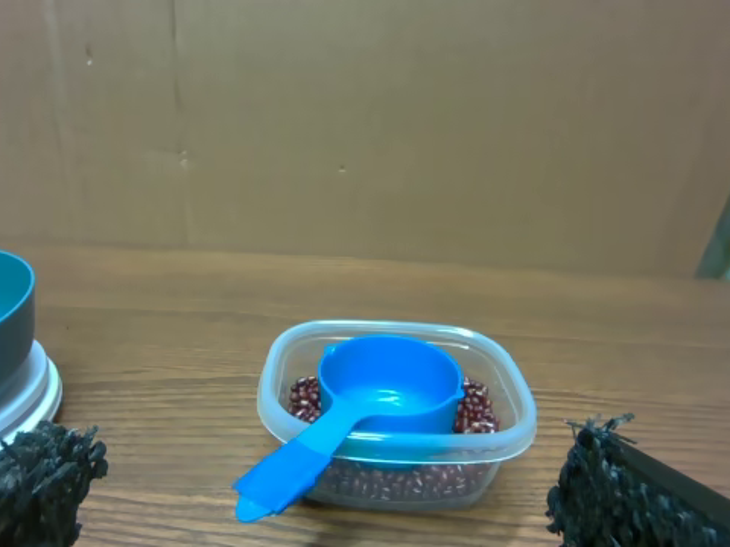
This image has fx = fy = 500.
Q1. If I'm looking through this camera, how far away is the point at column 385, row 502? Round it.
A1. 28 centimeters

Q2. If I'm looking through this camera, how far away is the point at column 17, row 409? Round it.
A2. 29 centimeters

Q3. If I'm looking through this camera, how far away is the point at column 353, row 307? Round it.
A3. 52 centimeters

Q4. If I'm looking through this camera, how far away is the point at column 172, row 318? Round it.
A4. 47 centimeters

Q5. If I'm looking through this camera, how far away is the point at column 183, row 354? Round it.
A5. 42 centimeters

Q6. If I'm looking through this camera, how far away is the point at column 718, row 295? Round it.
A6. 61 centimeters

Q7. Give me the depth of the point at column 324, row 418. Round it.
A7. 25 centimeters

